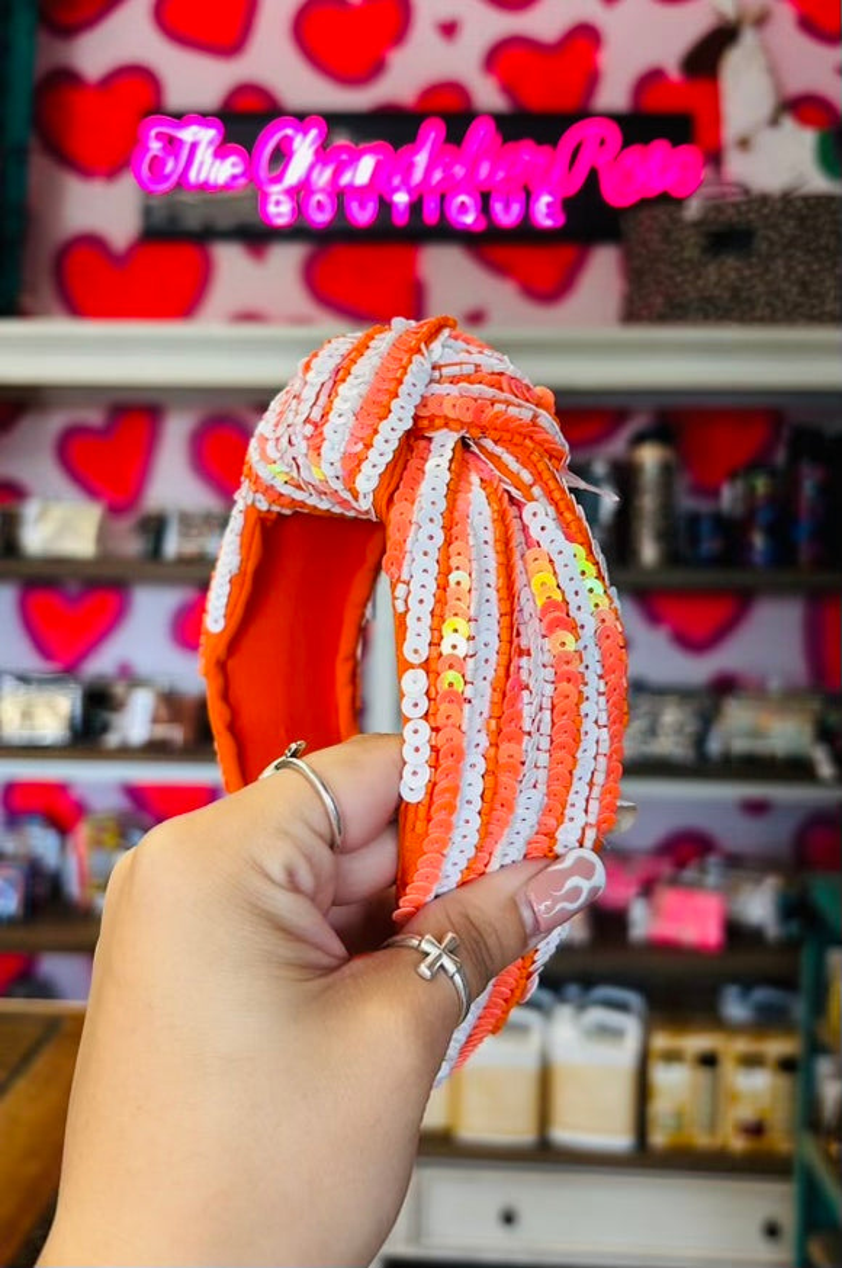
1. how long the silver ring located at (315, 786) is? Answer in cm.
2.1 centimetres
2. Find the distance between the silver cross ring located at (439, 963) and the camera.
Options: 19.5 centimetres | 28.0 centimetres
28.0 centimetres
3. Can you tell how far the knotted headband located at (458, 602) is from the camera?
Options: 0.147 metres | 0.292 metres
0.292 metres
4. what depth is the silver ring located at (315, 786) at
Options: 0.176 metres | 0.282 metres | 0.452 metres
0.282 metres
